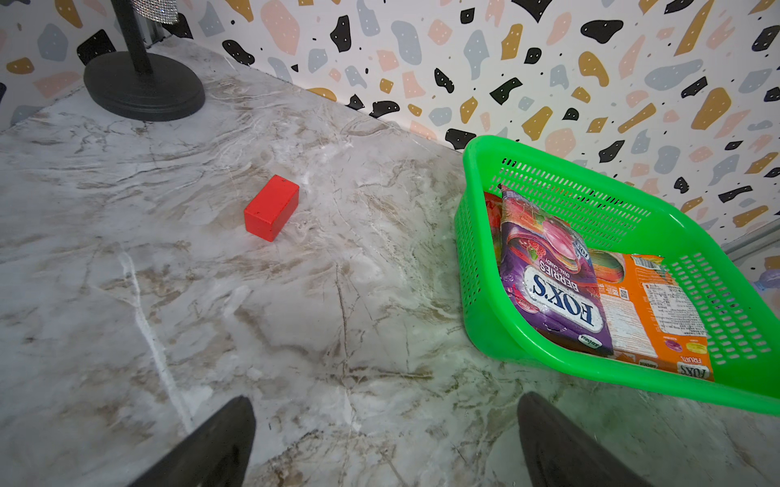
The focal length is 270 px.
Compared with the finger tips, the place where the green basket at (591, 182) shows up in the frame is higher.
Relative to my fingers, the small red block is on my left.
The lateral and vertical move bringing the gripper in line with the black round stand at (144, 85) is 0.27 metres to the left and 0.11 metres up.
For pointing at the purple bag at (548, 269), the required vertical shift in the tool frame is down.
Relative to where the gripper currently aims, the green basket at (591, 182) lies 0.27 metres to the right and 0.01 metres up.
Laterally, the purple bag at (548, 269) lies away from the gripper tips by 0.15 metres to the right.
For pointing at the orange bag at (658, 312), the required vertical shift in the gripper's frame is down.
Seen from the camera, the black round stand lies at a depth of 0.31 metres.
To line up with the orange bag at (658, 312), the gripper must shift right.
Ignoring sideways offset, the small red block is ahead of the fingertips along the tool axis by 0.19 metres.
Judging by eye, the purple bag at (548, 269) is 0.26 metres from the camera.
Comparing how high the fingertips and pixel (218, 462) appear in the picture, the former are higher.
